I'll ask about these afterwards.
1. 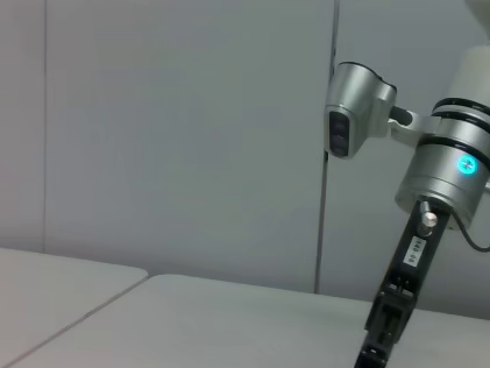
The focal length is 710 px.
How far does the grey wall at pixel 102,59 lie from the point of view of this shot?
34.5 inches.

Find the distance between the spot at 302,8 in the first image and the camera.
31.5 inches.

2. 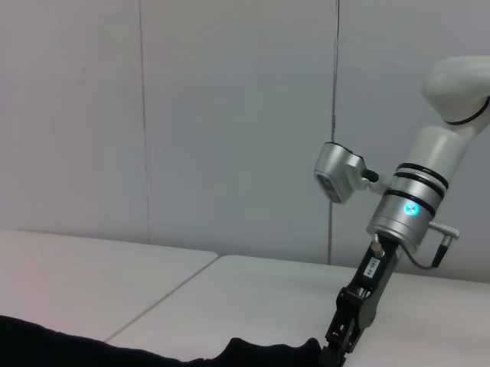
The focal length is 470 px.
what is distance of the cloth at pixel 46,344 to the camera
20.7 inches.

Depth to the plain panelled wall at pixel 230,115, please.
33.7 inches.

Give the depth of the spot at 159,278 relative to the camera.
29.6 inches.

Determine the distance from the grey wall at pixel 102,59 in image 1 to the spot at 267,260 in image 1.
12.6 inches.

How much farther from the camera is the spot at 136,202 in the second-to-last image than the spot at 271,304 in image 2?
9.7 inches.

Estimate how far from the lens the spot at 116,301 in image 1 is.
30.1 inches.

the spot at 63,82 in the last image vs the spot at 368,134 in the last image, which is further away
The spot at 63,82 in the last image.

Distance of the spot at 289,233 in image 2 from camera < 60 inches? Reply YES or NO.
YES.

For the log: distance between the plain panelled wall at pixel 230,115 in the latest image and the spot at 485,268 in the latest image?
19.6 inches.

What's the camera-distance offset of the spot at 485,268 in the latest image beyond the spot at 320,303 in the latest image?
4.0 inches.

